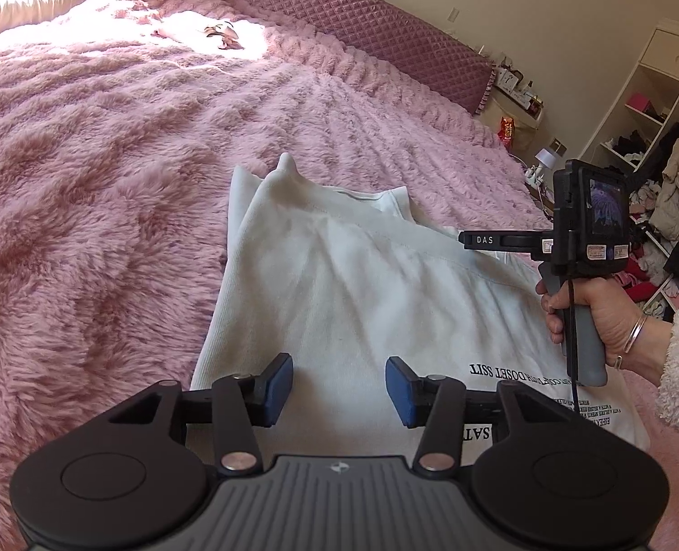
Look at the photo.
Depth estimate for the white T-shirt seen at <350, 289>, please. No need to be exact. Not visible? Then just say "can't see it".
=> 219 mm.
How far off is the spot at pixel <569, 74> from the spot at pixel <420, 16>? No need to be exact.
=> 1198 mm.
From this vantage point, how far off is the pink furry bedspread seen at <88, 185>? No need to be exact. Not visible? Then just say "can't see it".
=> 188 mm.
